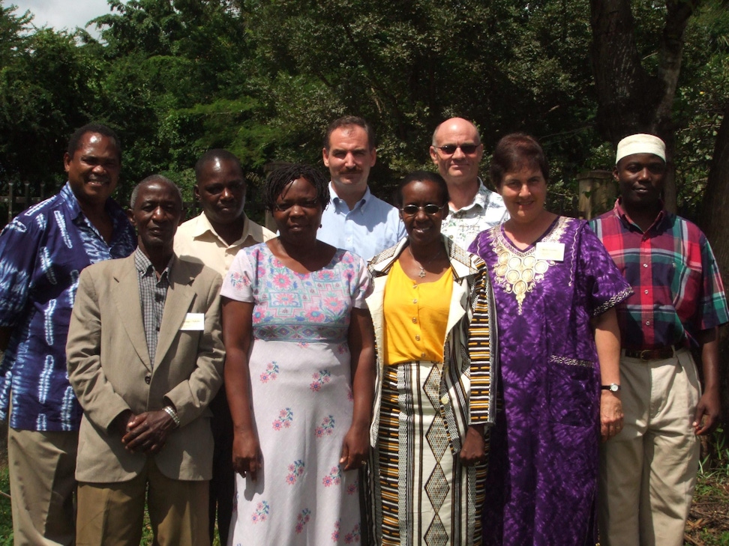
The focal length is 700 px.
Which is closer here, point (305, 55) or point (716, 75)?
point (716, 75)

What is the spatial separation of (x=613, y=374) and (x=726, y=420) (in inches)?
92.8

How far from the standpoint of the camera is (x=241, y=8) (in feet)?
73.3

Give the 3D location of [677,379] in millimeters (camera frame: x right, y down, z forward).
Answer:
(1453, 494, 3264)

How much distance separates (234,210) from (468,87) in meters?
11.6

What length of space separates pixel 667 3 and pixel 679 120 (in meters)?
0.99

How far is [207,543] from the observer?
3.08 metres

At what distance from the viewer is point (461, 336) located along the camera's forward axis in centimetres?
302

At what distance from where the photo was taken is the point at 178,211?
122 inches

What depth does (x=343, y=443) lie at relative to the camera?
2977mm

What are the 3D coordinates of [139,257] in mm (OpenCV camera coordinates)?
(-977, -68, 3049)

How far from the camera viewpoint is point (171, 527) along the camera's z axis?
9.68 ft

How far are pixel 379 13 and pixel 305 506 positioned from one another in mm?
12296

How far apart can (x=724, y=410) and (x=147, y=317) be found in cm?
396

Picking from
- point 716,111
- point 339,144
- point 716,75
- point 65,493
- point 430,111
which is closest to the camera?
point 65,493

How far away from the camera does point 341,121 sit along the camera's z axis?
3.92 m

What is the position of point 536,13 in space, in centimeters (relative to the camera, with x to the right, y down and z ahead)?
(338, -509, 1381)

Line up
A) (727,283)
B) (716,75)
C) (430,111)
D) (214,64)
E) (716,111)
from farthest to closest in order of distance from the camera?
1. (214,64)
2. (430,111)
3. (716,75)
4. (716,111)
5. (727,283)

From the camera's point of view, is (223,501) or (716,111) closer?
(223,501)

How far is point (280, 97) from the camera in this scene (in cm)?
1493

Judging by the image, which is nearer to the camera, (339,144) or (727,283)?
(339,144)

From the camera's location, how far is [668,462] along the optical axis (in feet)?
10.7

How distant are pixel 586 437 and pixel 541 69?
11.7 m
